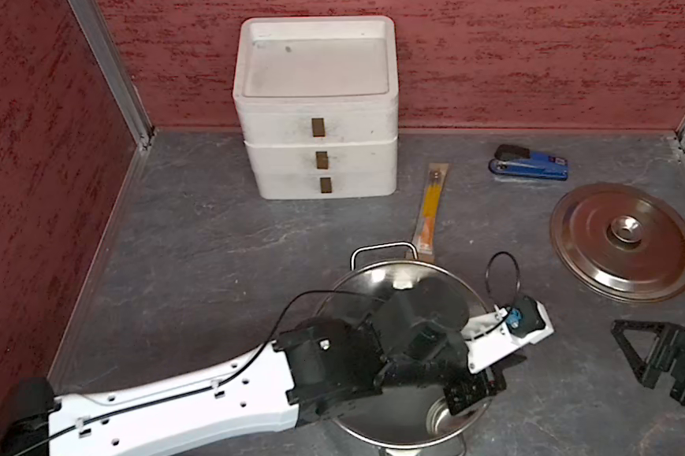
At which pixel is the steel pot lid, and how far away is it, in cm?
(625, 242), 103.8 cm
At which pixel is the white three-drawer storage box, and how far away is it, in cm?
(316, 99), 93.1 cm
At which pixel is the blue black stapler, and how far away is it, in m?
(512, 160), 1.186 m
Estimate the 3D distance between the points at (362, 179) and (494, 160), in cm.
27.5
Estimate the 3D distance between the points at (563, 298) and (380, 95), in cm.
46.8
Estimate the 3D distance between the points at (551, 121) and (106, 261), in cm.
94.8
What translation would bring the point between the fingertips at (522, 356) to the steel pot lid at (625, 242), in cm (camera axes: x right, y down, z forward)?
27.6, -9.1, 38.4
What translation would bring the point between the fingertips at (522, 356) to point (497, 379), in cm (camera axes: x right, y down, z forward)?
-4.4, -0.3, -8.4
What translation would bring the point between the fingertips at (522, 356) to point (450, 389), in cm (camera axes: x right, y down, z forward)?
-8.8, 1.9, -5.2
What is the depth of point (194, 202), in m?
1.113
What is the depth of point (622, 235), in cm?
104.3
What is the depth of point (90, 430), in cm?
41.9
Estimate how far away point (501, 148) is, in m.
1.137
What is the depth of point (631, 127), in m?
1.272
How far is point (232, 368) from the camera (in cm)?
47.3
